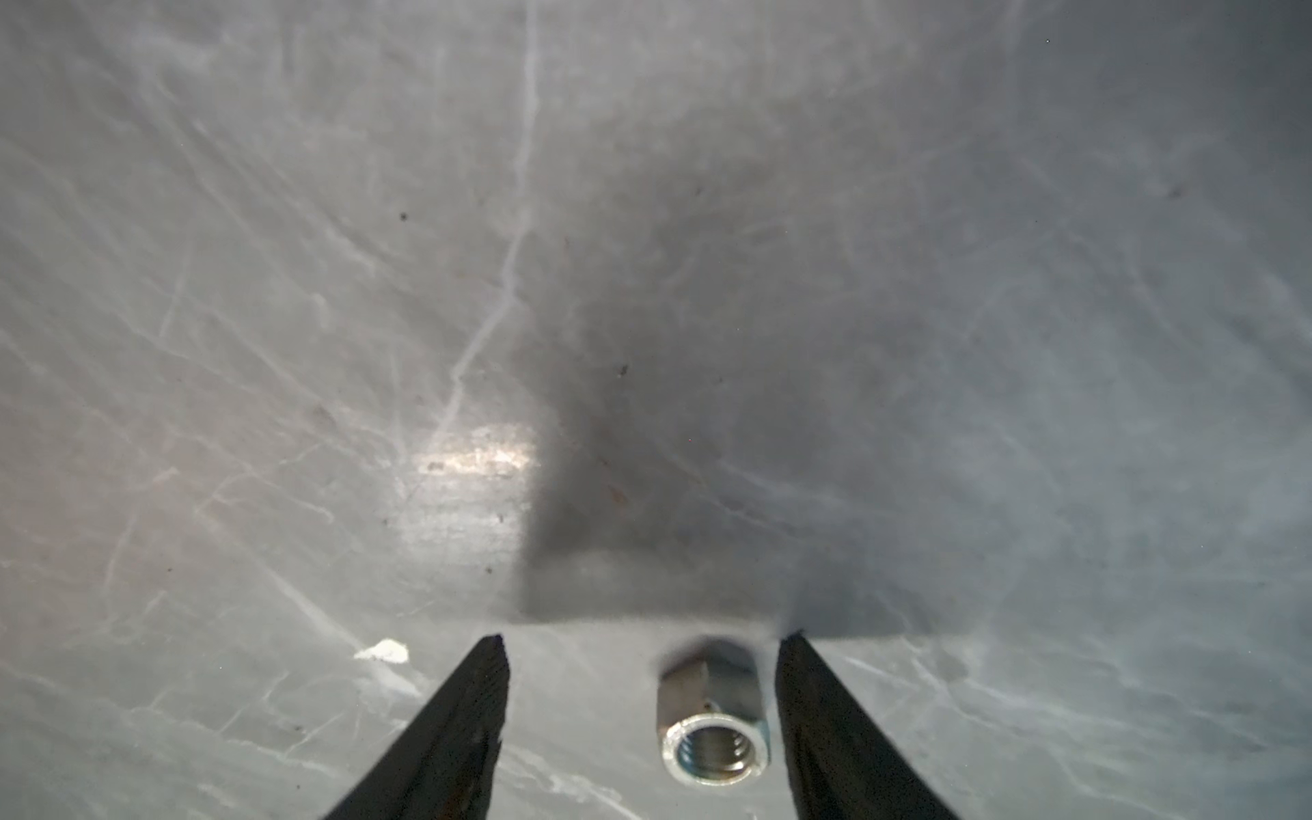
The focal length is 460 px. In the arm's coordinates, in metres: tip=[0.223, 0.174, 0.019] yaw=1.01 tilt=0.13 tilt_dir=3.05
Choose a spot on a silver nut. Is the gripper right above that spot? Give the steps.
Silver nut: pixel (715, 717)
Where the gripper would land: (648, 626)
Offset right in the picture ≈ 0.014 m
Offset up in the picture ≈ -0.011 m
Picture right, in the arm's axes = (cos(yaw), sin(yaw)) = (cos(1.01), sin(1.01)) = (0.532, 0.847)
Picture up, in the arm's axes = (-sin(yaw), cos(yaw)) = (-0.847, 0.532)
Move = offset right · picture right + offset up · picture up = 0.014 · (0.532, 0.847) + (-0.011) · (-0.847, 0.532) = (0.017, 0.006) m
New position = tip + move = (0.223, 0.174) + (0.017, 0.006) = (0.240, 0.180) m
Length of the move = √(0.017² + 0.006²) = 0.018 m
Lined up (within 0.02 m)? 0.018 < 0.02, so yes
